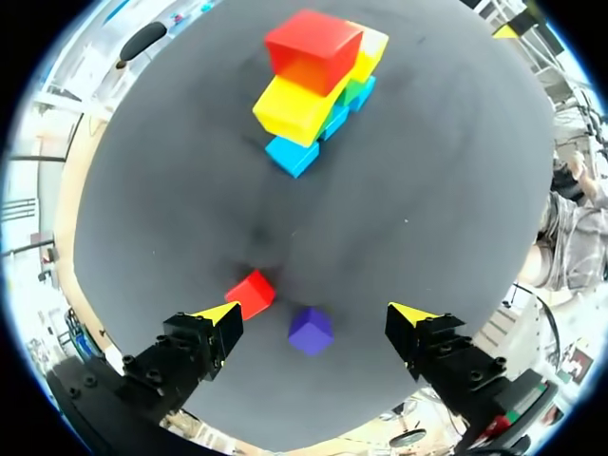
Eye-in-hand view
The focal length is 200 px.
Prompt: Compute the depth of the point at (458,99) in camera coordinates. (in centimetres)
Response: Roughly 15.5 centimetres.

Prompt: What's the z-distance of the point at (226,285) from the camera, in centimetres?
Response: Roughly 18.5 centimetres.

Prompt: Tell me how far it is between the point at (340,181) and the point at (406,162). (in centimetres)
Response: Roughly 6.8 centimetres.

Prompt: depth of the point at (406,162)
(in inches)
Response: Roughly 6.6 inches.

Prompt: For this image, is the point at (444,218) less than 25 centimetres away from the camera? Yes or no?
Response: Yes.

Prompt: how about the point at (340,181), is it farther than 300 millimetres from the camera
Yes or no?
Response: No.

